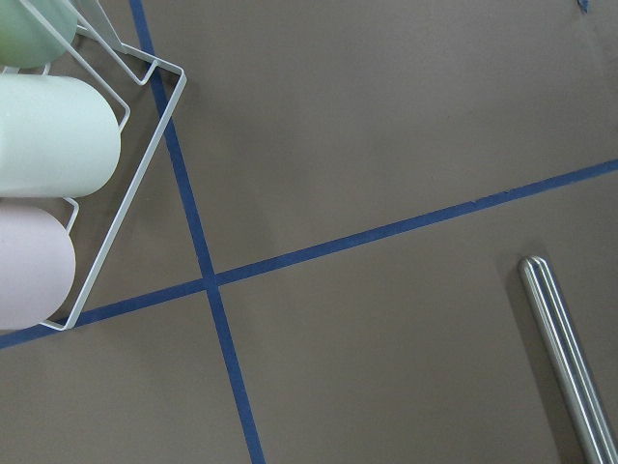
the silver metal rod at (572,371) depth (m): 0.364
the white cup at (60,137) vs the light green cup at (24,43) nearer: white cup
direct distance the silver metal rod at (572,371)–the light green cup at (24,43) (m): 0.460
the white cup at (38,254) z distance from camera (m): 0.244
